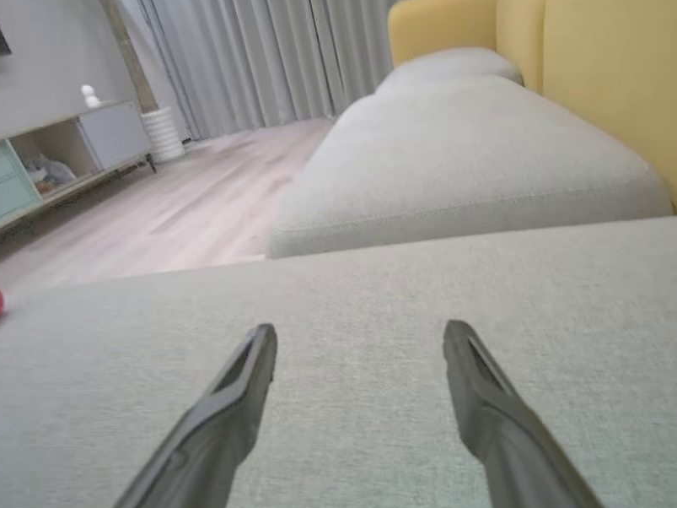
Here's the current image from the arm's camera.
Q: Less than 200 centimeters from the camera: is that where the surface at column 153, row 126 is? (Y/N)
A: N
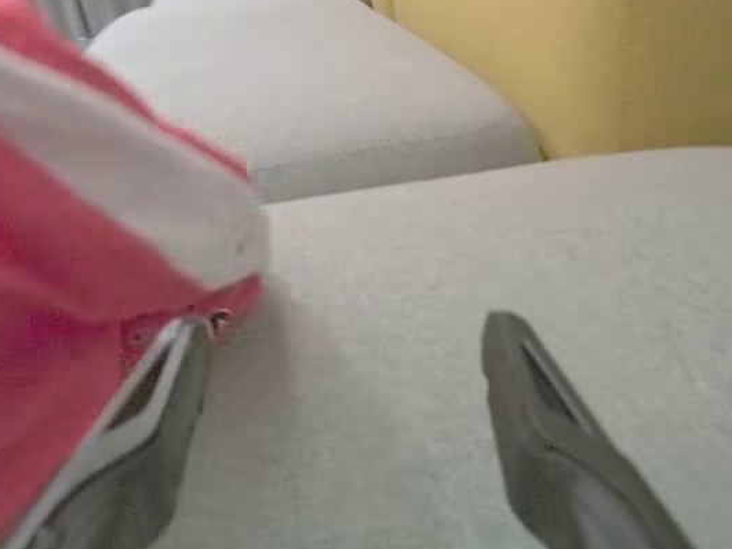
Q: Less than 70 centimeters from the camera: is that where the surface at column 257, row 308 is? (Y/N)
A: Y
